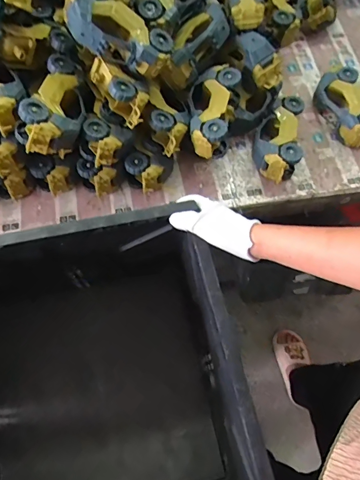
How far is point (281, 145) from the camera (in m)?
0.634
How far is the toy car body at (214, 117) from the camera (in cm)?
62.0
